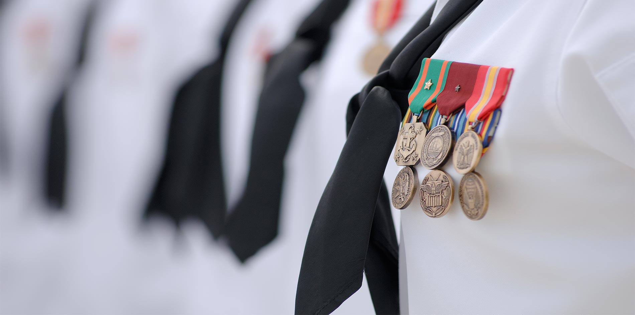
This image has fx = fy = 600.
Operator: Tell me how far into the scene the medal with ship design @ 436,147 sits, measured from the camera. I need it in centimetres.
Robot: 22.5 cm
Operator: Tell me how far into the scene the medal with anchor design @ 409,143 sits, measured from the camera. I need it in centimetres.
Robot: 24.1 cm
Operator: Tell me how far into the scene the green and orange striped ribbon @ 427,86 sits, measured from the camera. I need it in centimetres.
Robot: 24.0 cm
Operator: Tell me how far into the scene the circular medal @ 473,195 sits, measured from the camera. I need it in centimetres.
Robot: 21.0 cm
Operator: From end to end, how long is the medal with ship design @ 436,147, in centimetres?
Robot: 1.8 cm
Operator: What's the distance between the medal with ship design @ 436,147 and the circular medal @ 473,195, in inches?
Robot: 1.0 in
